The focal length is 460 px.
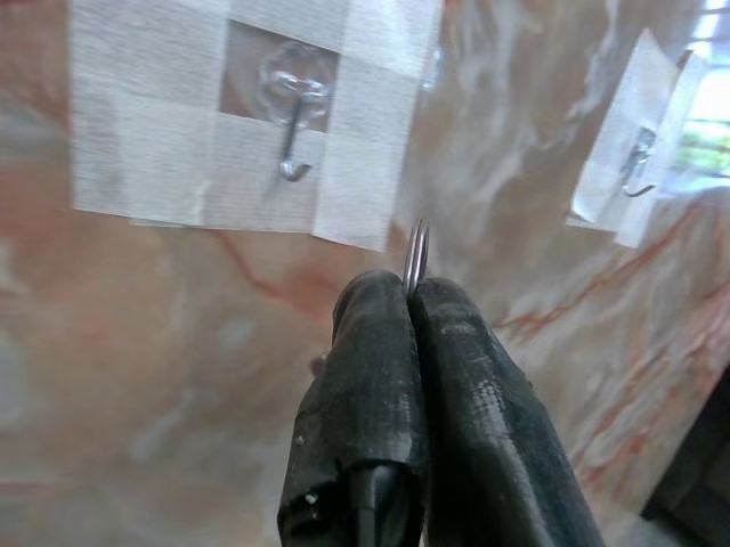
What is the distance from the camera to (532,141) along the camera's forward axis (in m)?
0.198

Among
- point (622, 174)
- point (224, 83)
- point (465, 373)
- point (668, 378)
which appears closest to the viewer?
point (465, 373)

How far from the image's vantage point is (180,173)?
12.8cm

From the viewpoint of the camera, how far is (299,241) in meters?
0.158

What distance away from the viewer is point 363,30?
0.137 m

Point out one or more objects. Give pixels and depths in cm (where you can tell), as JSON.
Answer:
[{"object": "thin metal ring", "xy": [416, 252]}, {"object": "hook", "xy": [294, 125], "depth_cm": 13.9}]

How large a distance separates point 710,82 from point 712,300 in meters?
0.251

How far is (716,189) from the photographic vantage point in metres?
0.318

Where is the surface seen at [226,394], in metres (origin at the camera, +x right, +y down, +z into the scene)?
(-0.049, 0.045, 0.169)

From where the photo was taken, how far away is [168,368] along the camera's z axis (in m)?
0.151

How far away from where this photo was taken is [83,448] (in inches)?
5.81

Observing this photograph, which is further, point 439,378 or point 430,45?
point 430,45

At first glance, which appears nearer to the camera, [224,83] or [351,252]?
[224,83]

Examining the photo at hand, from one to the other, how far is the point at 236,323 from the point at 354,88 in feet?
0.284

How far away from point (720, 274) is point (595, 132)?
0.280 metres

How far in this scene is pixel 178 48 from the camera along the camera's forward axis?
0.115 metres

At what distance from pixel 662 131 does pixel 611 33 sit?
78mm

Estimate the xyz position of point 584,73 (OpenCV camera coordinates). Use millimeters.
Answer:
(96, -85, 197)
